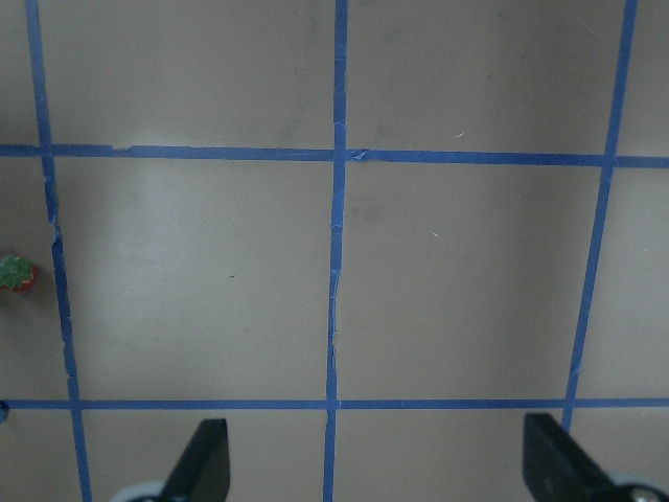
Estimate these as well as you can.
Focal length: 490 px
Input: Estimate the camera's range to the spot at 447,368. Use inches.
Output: The spot at 447,368 sits about 18.3 inches away.
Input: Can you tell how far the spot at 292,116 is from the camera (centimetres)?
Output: The camera is 40.1 centimetres from the spot at 292,116.
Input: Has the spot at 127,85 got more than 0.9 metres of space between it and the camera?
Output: No.
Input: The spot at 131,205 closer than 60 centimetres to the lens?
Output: Yes.
